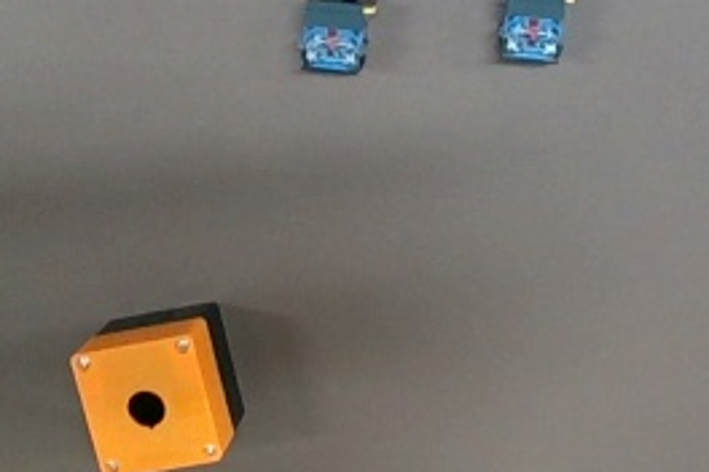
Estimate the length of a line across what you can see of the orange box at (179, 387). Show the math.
Physical size ≈ 8.6 cm
Endpoints: (85, 411), (233, 374)
Size in pixels = √((233 − 85)² + (411 − 374)²) = 153 px
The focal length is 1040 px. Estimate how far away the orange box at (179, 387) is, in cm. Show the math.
Depth = focal length × physical size / size in pixels = 1040 × 8.6 / 153 = 58.5 cm
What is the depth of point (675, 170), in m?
0.620
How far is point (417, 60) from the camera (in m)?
0.611
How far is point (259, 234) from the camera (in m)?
0.633
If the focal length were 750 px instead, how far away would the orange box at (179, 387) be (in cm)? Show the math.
Depth = focal length × physical size / size in pixels = 750 × 8.6 / 153 = 42.2 cm
